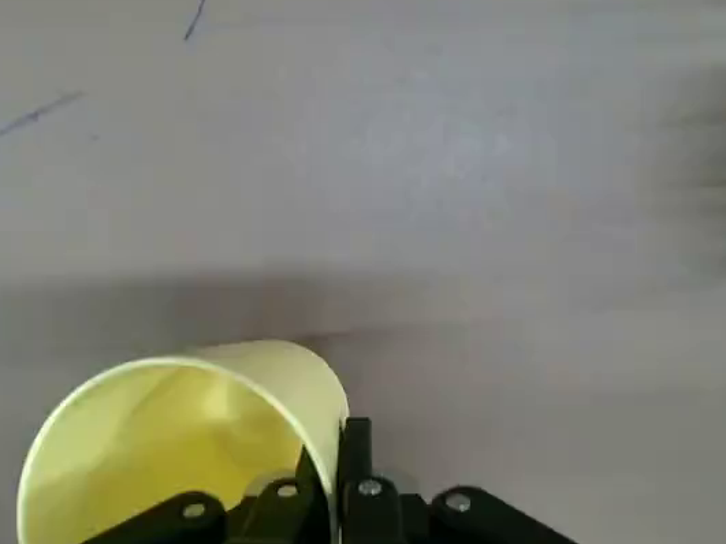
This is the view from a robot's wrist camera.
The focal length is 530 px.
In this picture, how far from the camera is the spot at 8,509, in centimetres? 22 centimetres
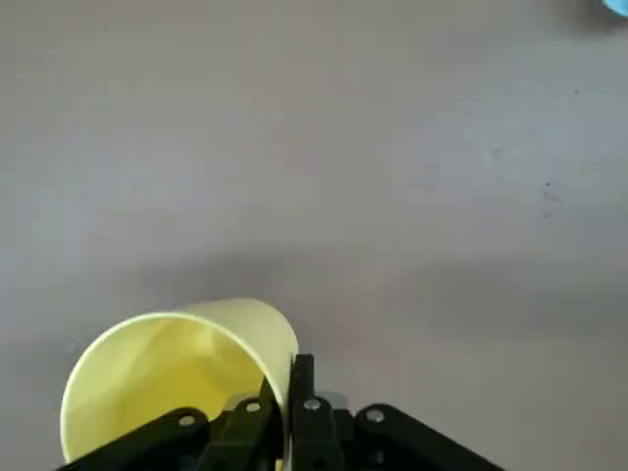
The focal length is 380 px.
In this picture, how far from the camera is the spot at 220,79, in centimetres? 37 centimetres
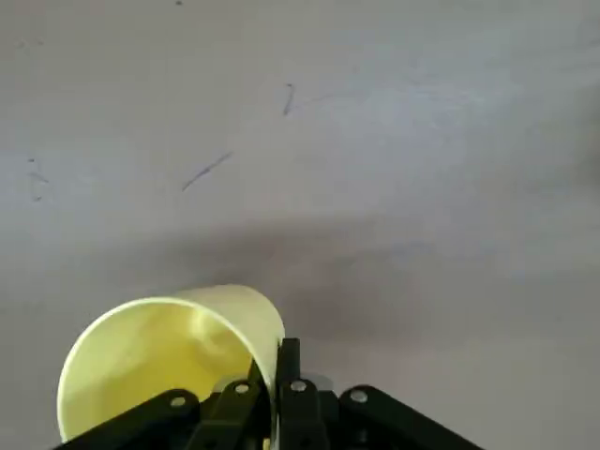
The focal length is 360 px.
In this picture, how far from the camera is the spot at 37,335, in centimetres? 28 centimetres
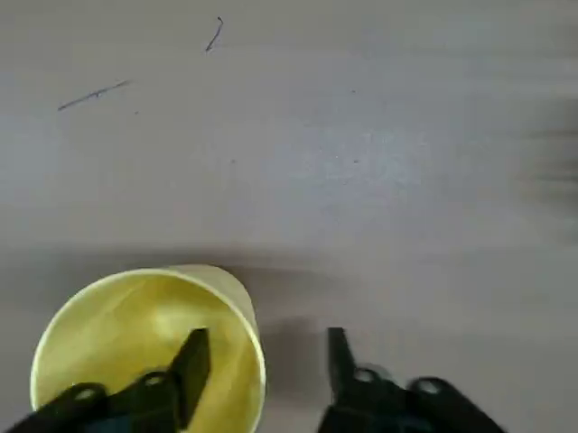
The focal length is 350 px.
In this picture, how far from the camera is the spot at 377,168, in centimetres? 20 centimetres
